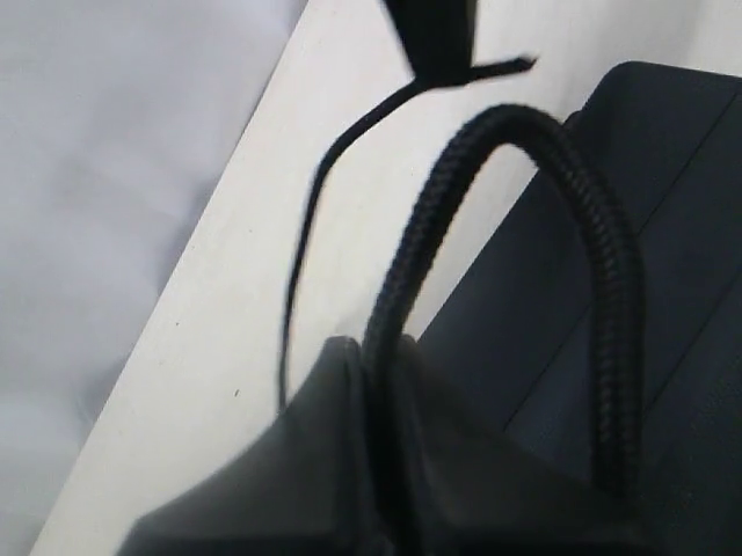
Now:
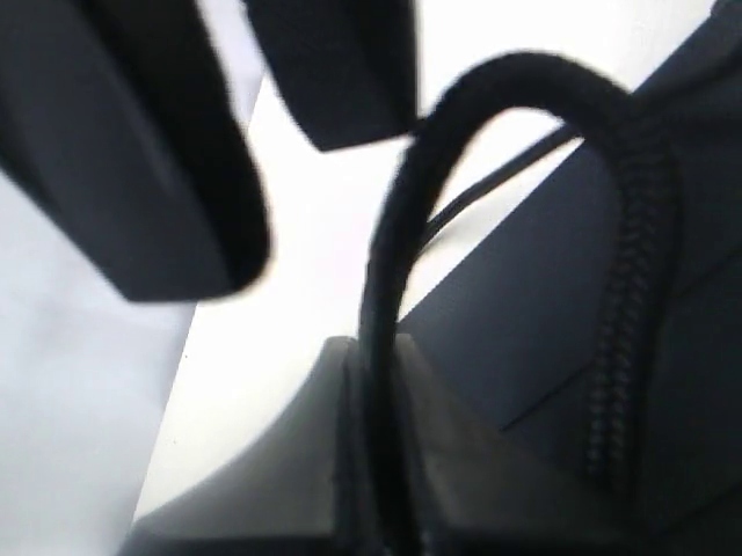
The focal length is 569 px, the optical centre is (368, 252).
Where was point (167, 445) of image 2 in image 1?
[165, 325]
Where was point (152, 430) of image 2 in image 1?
[142, 309]
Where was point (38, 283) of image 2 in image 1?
[68, 138]
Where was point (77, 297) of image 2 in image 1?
[100, 162]
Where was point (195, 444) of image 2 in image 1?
[206, 327]
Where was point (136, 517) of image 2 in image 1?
[116, 387]
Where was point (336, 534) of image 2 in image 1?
on the gripper
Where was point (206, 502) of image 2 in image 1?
on the gripper
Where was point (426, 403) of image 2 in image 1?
on the gripper
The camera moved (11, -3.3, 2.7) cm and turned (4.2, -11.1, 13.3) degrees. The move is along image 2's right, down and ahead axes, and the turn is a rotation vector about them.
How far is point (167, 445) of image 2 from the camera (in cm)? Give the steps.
Same point in image 1: (165, 325)
Lens distortion: small
Without the rotation = (165, 325) rotated by (-4.2, 11.1, -13.3) degrees = (306, 394)
Disparity in x = 306 - 167 = 139 px
Pixels from centre = 306 - 368 = -62 px
Depth = (focal length * move right - pixels from centre * move ahead) / disparity = (569 * 11 - (-62) * 2.7) / 139 = (6259 - (-167.4)) / 139 = 6426.4 / 139 = 46.2 cm
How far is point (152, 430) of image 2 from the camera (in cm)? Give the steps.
Same point in image 1: (142, 309)
Lens distortion: small
Without the rotation = (142, 309) rotated by (-4.2, 11.1, -13.3) degrees = (282, 383)
Disparity in x = 282 - 152 = 130 px
Pixels from centre = 282 - 368 = -86 px
Depth = (focal length * move right - pixels from centre * move ahead) / disparity = (569 * 11 - (-86) * 2.7) / 130 = (6259 - (-232.2)) / 130 = 6491.2 / 130 = 49.9 cm
